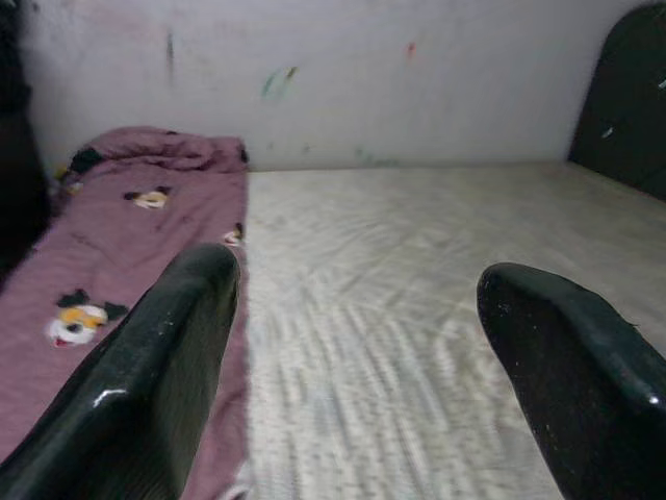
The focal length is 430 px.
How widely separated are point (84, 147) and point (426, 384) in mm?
1125

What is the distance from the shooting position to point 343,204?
3.851ft

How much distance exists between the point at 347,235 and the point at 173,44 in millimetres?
743

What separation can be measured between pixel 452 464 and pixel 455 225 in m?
0.691

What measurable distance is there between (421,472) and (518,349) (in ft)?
1.573

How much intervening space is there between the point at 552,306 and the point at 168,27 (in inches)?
52.83

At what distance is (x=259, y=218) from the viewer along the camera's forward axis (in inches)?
42.14

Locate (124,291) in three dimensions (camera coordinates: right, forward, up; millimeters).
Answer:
(-371, 748, -75)

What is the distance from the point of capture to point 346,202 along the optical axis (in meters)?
1.190

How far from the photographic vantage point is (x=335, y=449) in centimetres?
51.8

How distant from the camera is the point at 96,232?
0.906 m

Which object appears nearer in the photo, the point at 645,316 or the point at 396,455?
the point at 396,455

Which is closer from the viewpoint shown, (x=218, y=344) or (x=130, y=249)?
(x=218, y=344)

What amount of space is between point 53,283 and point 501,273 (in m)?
0.859

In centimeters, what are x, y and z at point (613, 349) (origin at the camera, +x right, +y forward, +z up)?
(4.2, 6.4, -1.5)

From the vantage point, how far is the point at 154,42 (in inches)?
45.97

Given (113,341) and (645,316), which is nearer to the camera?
(113,341)

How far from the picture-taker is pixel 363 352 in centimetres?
66.7

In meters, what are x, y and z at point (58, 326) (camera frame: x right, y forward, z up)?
(-0.438, 0.671, -0.124)

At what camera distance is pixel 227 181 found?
3.874ft

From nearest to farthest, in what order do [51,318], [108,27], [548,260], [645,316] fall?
[51,318]
[645,316]
[548,260]
[108,27]

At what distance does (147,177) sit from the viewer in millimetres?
1164

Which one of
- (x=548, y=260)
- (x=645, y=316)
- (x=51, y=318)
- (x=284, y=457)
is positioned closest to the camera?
(x=284, y=457)
